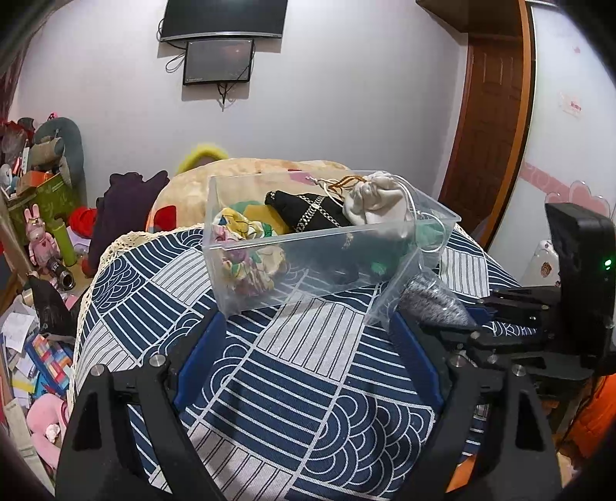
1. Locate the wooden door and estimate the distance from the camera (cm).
(489, 116), 132.2 cm
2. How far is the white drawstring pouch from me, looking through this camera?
About 22.4 cm.
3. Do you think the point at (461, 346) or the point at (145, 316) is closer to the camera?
The point at (461, 346), by the look of it.
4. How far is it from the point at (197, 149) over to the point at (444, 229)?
roughly 146.1 cm
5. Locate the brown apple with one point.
There isn't a brown apple in this view.
